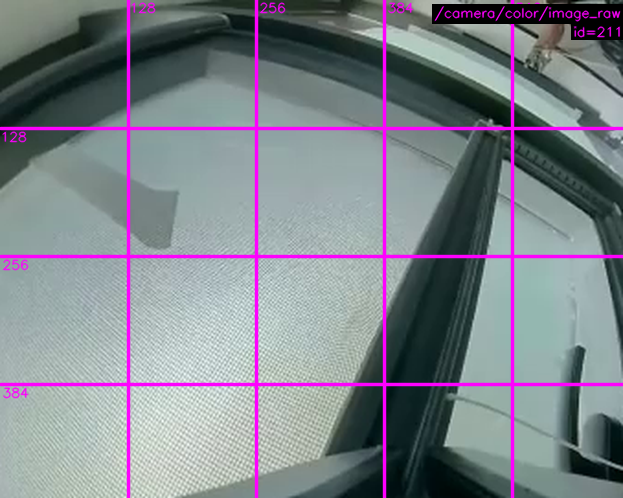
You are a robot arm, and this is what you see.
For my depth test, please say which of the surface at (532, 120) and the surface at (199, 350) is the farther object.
surface at (532, 120)

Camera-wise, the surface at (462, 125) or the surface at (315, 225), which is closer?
surface at (315, 225)

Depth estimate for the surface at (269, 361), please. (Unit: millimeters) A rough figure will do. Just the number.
179

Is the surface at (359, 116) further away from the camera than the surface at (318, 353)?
yes

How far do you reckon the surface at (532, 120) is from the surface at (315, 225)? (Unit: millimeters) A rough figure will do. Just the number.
353

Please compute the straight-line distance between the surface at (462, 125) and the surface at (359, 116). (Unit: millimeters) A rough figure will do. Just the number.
158

